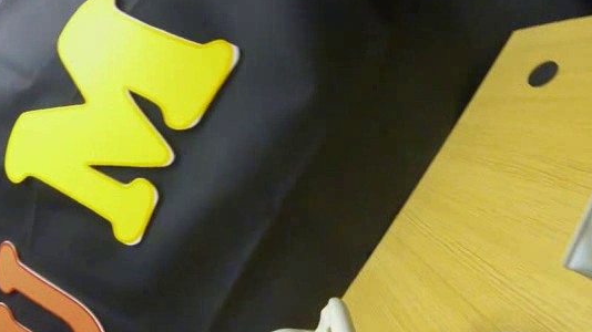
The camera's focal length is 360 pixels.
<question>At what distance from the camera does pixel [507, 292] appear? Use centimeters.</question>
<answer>The camera is 26.3 centimeters from pixel [507, 292].</answer>
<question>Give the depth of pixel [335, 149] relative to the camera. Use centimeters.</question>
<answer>Roughly 47.5 centimeters.</answer>
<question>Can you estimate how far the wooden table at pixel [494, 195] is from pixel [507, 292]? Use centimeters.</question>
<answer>Somewhere around 14.0 centimeters.</answer>
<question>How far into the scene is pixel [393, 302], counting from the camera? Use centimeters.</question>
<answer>That's 40.6 centimeters.</answer>
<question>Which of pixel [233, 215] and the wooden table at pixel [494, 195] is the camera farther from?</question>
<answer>I'd go with pixel [233, 215].</answer>
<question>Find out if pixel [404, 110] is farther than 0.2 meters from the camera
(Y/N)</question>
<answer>Y</answer>
